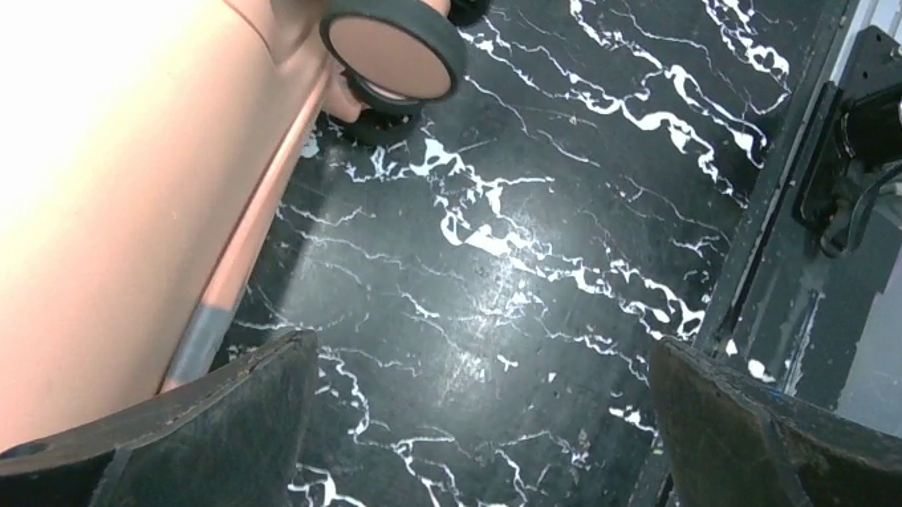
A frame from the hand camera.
If the image were rotated by 180 degrees, would the luggage located at (84, 178) lie to the right or left of the wheel located at (395, 51)? Return JSON. -> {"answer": "right"}
Sweeping a vertical line from the image's left edge toward its right, would it reach the luggage located at (84, 178) before the wheel located at (395, 51)? Return JSON. -> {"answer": "yes"}
If the photo is trimmed a little at a time from the bottom, which of the wheel located at (395, 51) or the luggage located at (84, 178) gets cut off first? Return JSON. -> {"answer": "the luggage"}
Suppose a leash fixed at the camera lets a toy go as far as the luggage located at (84, 178) at most. Could the toy get to the wheel located at (395, 51)? Return JSON. -> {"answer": "no"}
If depth keying removed only the more distant of the luggage located at (84, 178) and the wheel located at (395, 51), would the wheel located at (395, 51) disappear from the picture? Return JSON. -> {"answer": "yes"}
